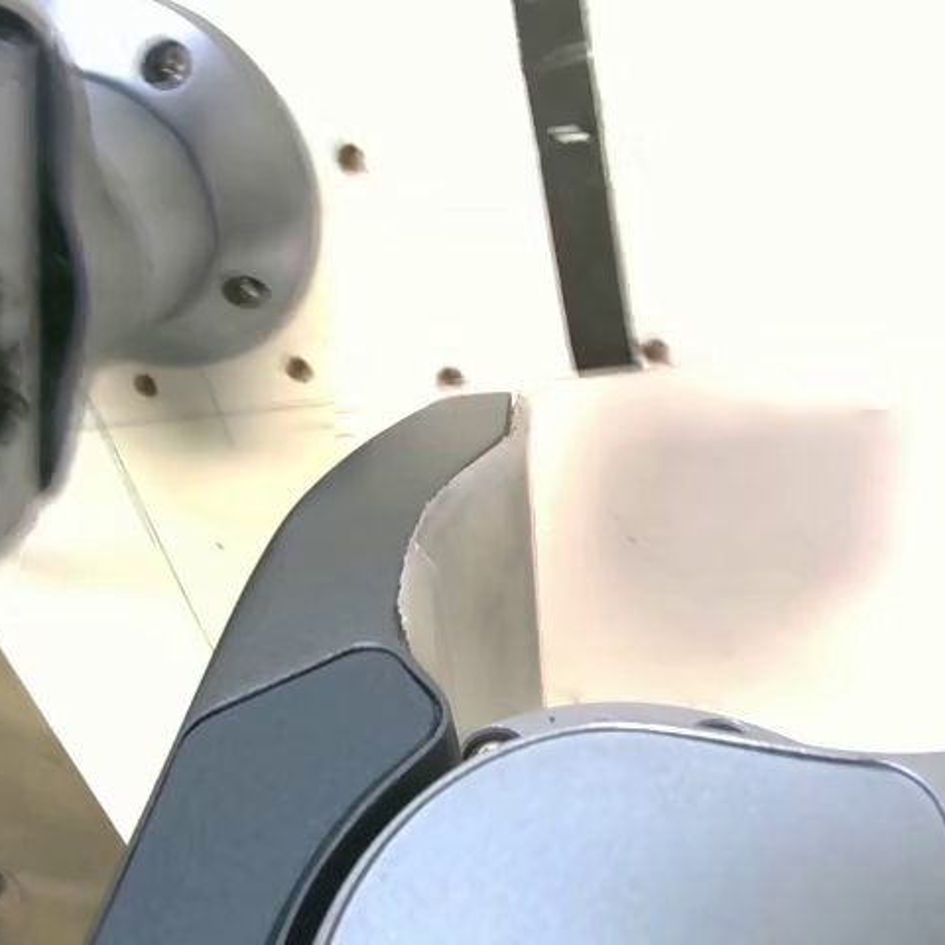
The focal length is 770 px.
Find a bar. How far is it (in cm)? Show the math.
Location: (579, 188)
Opposite edges: (544, 189), (608, 179)
Apparent span = sqrt((608 - 544)**2 + (189 - 179)**2) = 65 px
Actual span ~ 1.8 cm
Depth = focal length * actual span / apparent span = 770 * 1.8 / 65 = 21.3 cm
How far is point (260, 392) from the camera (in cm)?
26.3
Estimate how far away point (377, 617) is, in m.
0.08
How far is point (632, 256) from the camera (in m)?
0.22
